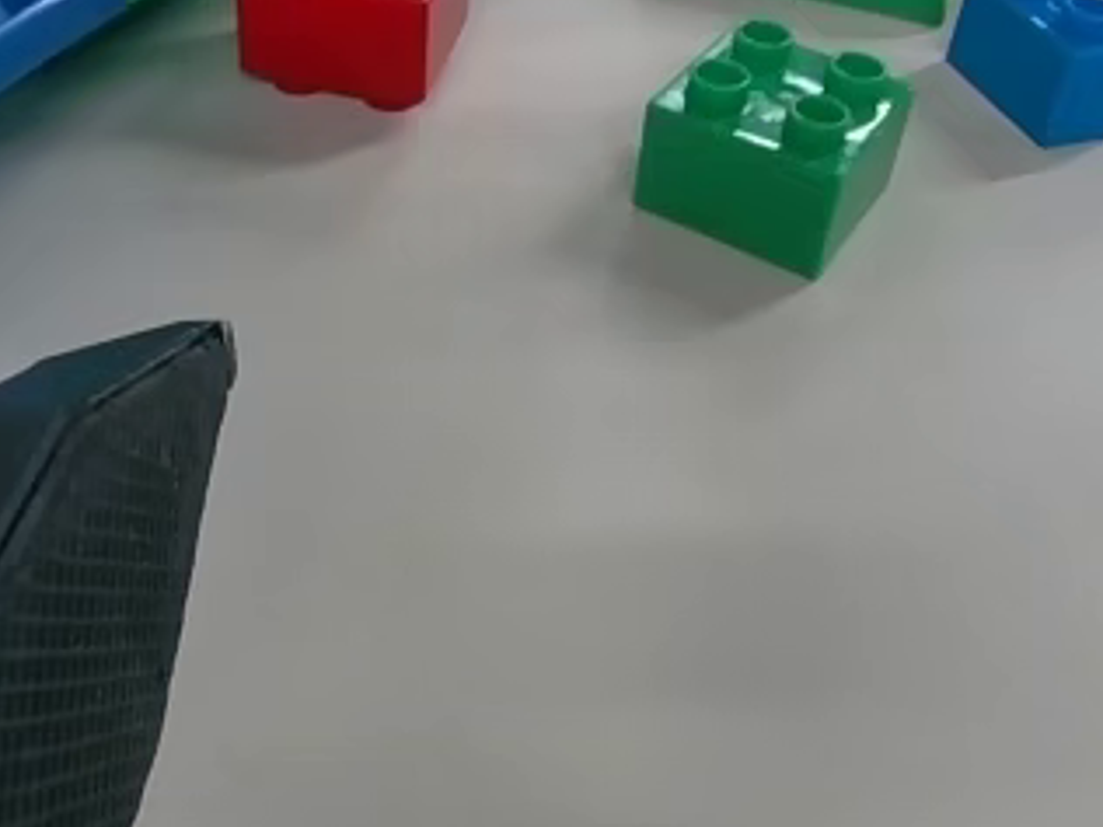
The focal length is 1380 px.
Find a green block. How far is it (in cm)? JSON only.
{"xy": [766, 148], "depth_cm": 20.3}
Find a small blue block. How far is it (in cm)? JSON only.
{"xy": [1055, 57], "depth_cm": 23.8}
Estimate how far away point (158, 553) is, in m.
0.09
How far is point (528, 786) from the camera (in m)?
0.14
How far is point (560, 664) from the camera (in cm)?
15.2
